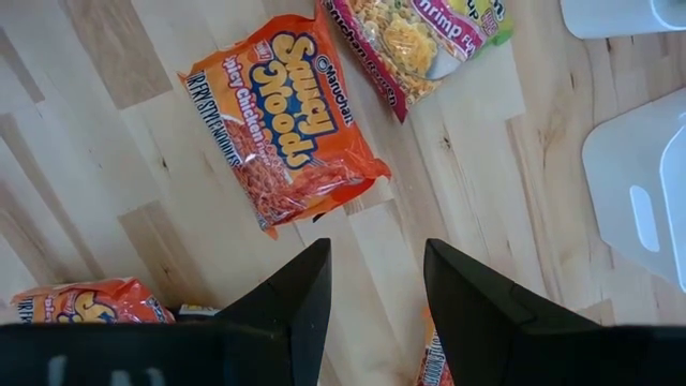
| pixel column 121, row 78 depth (from camera) | 26.0 cm |
| pixel column 622, row 73 depth (from camera) | 29.4 cm |
| pixel column 245, row 123 depth (from camera) | 23.5 cm |
| pixel column 97, row 243 depth (from camera) | 29.0 cm |
| pixel column 643, row 208 depth (from camera) | 25.7 cm |
| pixel column 317, row 45 depth (from camera) | 22.8 cm |
| est. distance pixel column 643, row 208 to pixel column 121, row 78 | 40.4 cm |
| camera range to pixel column 490, row 71 | 28.3 cm |
